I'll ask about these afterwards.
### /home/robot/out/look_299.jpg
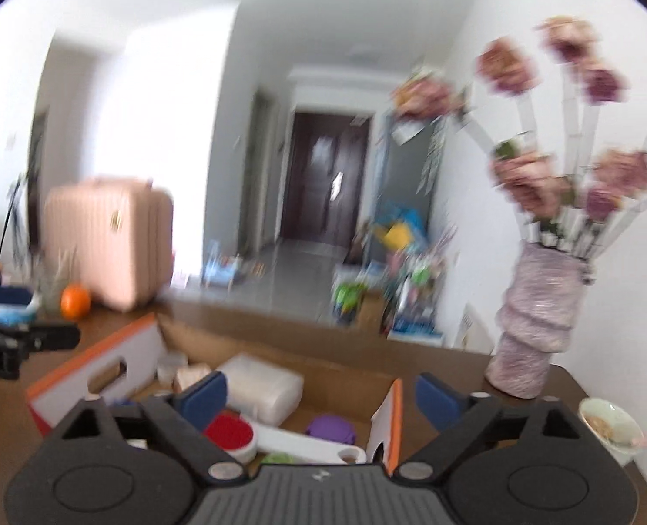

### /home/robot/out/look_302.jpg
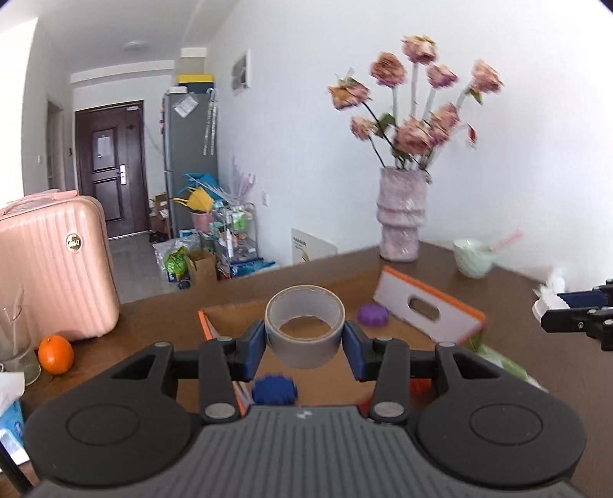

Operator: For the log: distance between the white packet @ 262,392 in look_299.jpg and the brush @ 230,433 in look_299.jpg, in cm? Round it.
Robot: 5 centimeters
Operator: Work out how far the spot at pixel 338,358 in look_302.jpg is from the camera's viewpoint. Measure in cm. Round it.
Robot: 37 centimeters
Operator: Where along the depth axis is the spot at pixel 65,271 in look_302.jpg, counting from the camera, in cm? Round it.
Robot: 33 centimeters
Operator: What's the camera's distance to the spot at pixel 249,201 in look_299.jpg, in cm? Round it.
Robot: 388 centimeters
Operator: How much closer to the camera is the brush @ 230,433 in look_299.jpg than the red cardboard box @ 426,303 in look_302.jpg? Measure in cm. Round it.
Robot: 16 centimeters
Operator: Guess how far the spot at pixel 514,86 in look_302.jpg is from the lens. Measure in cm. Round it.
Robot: 52 centimeters
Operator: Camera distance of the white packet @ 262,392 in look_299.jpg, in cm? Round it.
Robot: 30 centimeters
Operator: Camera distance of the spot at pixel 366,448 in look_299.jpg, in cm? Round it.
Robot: 30 centimeters
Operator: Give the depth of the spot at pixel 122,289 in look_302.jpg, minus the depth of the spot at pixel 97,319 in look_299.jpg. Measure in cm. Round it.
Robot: 177 centimeters
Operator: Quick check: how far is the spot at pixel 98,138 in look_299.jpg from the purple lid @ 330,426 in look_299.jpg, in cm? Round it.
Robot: 375 centimeters
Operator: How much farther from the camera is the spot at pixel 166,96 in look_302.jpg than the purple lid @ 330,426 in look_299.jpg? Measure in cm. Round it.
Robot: 206 centimeters
